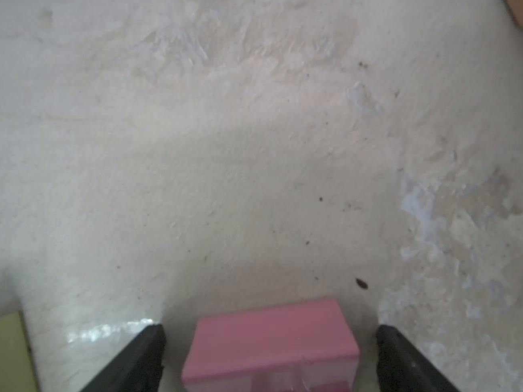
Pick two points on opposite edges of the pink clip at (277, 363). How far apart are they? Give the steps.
Actual size: about 5.2 cm
Edge pixels: (181, 379), (359, 351)
Apparent size = sqrt((359 - 181)^2 + (379 - 351)^2) = 180 px
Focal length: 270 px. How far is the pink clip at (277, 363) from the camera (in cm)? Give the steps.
Distance from the camera = focal length * actual size / apparent size = 270 * 5.2 / 180 = 7.8 cm
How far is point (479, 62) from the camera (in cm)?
11.0
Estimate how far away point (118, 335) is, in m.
0.100
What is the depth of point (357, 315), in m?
0.101
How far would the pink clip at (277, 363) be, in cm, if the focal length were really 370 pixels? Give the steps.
Distance from the camera = focal length * actual size / apparent size = 370 * 5.2 / 180 = 10.7 cm
